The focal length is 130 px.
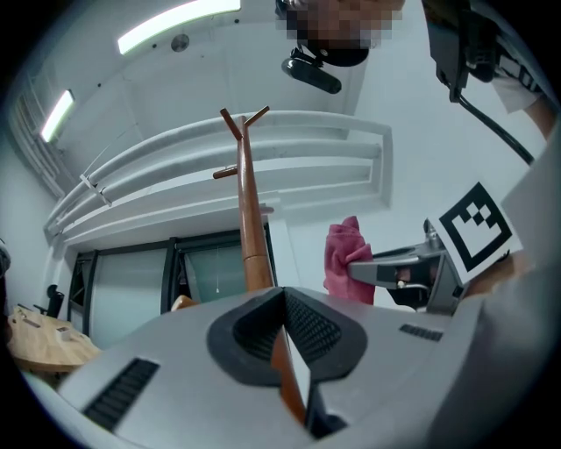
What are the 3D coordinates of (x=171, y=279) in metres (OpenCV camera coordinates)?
(-0.822, 0.406, 0.794)

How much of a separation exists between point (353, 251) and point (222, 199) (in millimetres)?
888

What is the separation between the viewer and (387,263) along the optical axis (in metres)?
0.12

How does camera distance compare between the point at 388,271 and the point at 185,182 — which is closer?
the point at 388,271

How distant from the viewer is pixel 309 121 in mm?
593

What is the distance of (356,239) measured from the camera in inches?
6.85

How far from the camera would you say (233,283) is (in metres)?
0.96

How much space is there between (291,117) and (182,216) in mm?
913

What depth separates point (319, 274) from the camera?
2.160 ft

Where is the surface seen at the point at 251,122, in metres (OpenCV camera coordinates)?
(-0.083, -0.301, 0.320)

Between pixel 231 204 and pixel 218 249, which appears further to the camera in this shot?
pixel 218 249

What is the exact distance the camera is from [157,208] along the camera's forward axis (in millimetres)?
850

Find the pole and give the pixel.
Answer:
(249, 228)

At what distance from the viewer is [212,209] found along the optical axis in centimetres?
82.3

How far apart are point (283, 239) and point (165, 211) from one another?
2.974 feet

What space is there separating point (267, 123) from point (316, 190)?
58.0cm

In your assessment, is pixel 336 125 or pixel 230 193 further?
pixel 230 193

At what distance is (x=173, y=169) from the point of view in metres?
0.66
